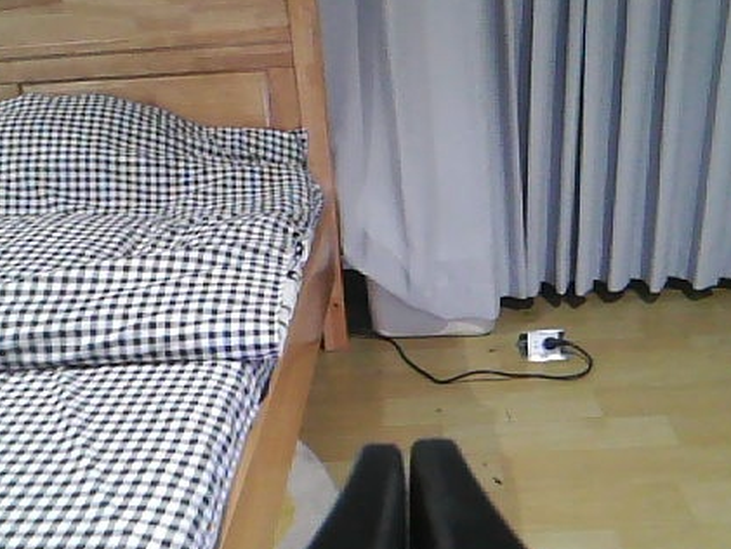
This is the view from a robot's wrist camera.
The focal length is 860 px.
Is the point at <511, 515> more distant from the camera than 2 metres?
no

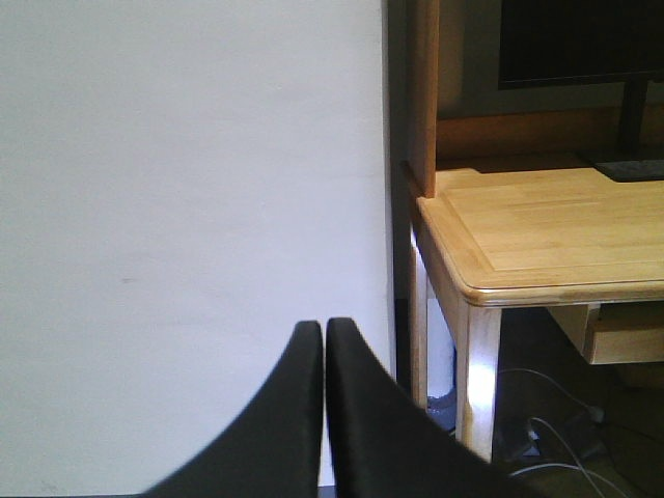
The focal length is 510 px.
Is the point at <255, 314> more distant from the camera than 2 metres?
no

